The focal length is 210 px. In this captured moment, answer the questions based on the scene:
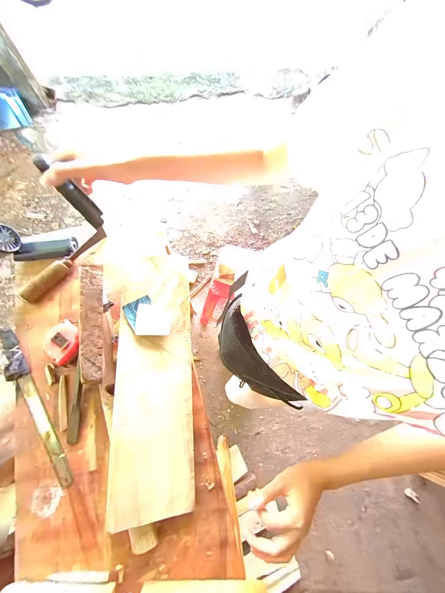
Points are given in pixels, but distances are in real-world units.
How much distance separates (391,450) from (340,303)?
1.002 ft

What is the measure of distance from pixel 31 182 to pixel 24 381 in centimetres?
174.0

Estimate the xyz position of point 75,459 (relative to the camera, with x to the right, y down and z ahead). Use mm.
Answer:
(-254, 281, 367)

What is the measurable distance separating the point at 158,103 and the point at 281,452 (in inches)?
98.47

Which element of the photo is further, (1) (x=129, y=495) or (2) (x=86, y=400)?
(2) (x=86, y=400)

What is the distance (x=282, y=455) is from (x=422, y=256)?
4.346 ft

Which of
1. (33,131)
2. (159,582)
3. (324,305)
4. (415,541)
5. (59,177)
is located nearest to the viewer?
(324,305)

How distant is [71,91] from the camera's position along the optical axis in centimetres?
154.7

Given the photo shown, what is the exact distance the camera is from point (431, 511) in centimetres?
107.7

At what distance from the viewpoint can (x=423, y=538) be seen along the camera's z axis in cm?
104.7

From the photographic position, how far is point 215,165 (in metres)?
0.365

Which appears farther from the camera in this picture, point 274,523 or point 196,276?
point 196,276

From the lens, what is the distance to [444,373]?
0.152 meters

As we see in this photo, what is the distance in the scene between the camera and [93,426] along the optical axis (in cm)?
38.2

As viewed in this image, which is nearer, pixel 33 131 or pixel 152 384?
pixel 152 384

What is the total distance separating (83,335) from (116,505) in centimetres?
26.5

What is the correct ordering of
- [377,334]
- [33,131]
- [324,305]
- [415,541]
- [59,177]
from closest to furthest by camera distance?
[377,334] < [324,305] < [59,177] < [415,541] < [33,131]

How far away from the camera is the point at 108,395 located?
385mm

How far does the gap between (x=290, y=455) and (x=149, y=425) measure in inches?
43.99

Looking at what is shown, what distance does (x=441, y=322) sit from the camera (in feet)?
0.498

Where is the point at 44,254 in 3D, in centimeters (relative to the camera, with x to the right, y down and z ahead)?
(-39.4, -9.3, 47.3)

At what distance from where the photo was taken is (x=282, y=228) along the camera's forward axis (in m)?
1.536

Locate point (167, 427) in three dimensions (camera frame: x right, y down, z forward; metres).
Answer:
(-0.095, 0.224, 0.365)
